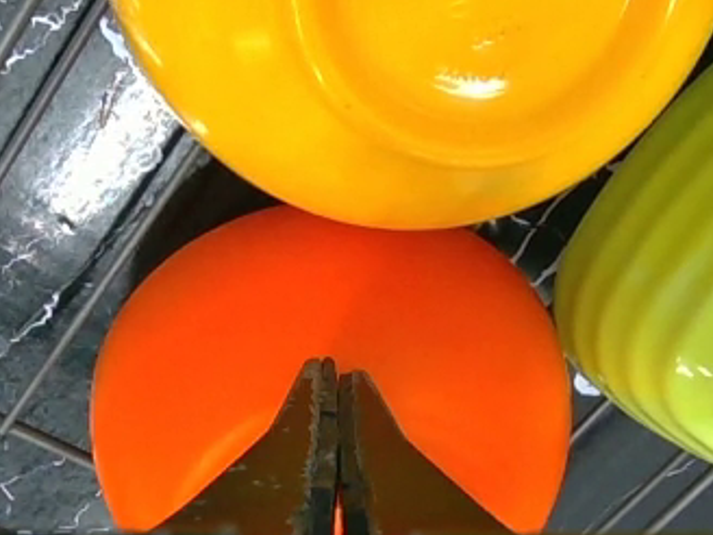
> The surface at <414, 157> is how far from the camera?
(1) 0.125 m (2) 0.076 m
(1) 0.125 m
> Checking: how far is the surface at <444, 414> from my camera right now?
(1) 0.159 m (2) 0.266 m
(1) 0.159 m
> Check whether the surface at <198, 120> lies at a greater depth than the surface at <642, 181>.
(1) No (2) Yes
(1) No
